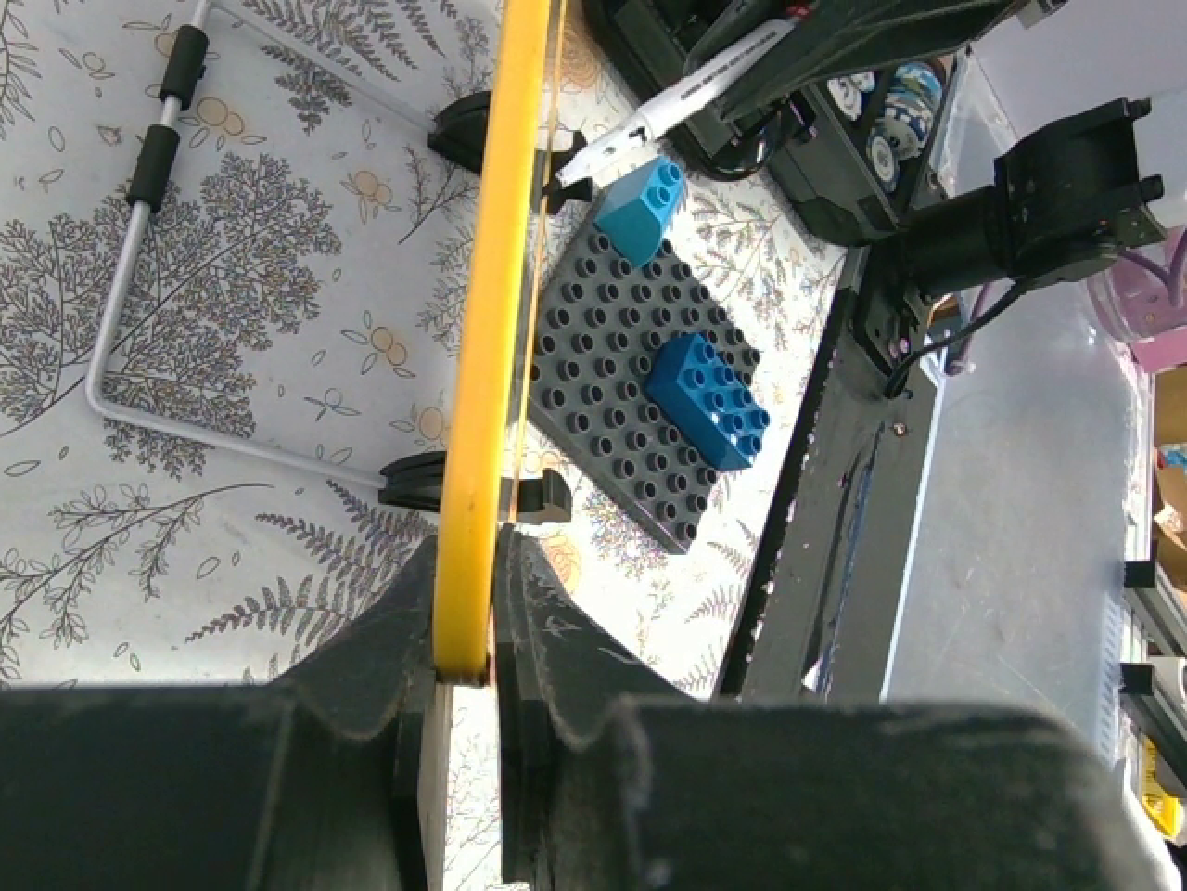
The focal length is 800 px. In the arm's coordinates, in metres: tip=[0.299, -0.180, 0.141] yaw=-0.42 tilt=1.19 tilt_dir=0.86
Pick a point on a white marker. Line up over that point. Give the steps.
White marker: pixel (700, 88)
Spot straight below the gripper: (243, 585)
Error right in the image ≈ 0.074 m
Error up in the image ≈ 0.134 m
Image right, in the arm's axes = (cos(yaw), sin(yaw)) = (cos(-0.42), sin(-0.42)) = (0.913, -0.408)
Image up, in the arm's axes = (-sin(yaw), cos(yaw)) = (0.408, 0.913)
Move = error right × image right + error up × image up = 0.074 × (0.913, -0.408) + 0.134 × (0.408, 0.913) = (0.122, 0.092) m
Goal = tip + move = (0.299, -0.180) + (0.122, 0.092) = (0.421, -0.088) m
Length of the move = √(0.122² + 0.092²) = 0.153 m
Lined up already (within 0.02 m)? 0.153 ≥ 0.02, so no
